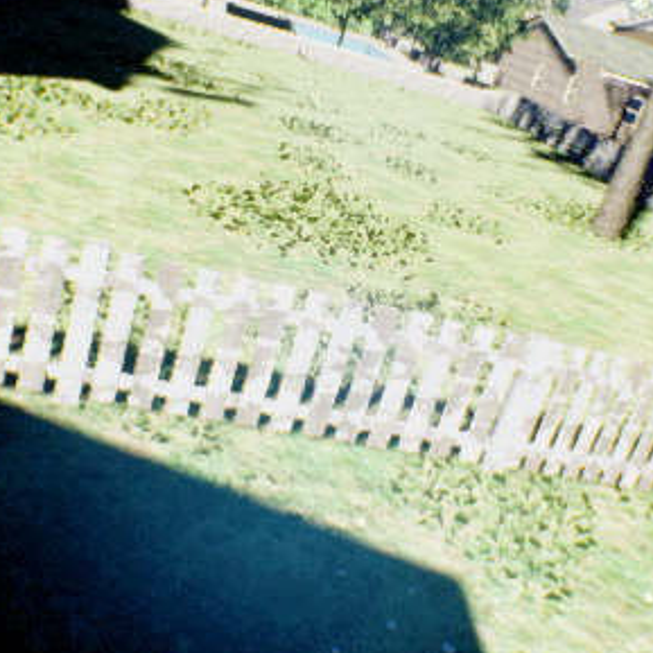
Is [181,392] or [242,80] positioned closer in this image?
[181,392]

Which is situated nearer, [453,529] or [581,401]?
[453,529]

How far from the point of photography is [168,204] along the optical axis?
10.0m

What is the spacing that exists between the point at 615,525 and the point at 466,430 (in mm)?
1454

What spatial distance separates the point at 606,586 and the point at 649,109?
12.2m

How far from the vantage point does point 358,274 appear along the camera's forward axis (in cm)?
967

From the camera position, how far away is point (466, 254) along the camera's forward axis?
11833mm

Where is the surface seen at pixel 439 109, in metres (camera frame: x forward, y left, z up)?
(28.42, -4.65, 8.95)

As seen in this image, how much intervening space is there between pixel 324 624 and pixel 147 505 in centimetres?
137

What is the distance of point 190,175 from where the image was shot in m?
11.5

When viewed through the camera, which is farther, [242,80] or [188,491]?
[242,80]

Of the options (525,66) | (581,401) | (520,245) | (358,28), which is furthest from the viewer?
(358,28)

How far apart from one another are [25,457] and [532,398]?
12.7ft

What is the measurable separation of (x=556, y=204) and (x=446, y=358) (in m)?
12.7

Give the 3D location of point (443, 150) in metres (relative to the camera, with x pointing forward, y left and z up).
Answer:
(20.11, -3.40, 5.12)

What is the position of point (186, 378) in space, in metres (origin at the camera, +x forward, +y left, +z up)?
(5.71, 1.05, -0.36)

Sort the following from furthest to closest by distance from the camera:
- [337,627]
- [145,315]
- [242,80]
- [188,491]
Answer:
[242,80] > [145,315] > [188,491] > [337,627]

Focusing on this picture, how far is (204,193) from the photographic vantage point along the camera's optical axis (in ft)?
35.6

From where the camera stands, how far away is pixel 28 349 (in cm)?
546

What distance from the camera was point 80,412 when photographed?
566cm

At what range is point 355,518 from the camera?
5461mm

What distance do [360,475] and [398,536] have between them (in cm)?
64

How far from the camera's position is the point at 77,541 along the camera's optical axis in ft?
15.2
